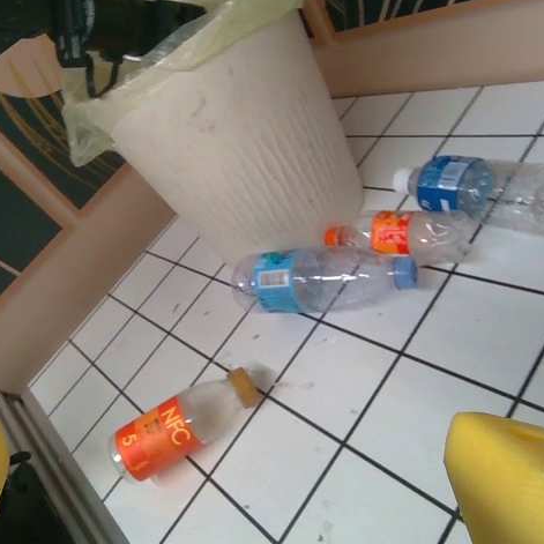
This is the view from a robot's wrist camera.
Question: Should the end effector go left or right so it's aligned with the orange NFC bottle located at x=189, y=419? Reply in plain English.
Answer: Should be left.

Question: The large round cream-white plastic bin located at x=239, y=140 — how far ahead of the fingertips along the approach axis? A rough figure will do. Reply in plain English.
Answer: Something like 15 in.

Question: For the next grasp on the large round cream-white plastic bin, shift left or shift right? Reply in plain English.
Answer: My answer: right.

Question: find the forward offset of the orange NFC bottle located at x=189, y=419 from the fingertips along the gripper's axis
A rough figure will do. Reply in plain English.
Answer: Something like 10 in.

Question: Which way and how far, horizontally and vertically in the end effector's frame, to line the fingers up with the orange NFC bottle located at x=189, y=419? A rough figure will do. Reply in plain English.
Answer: Go 1 in left and 10 in down.

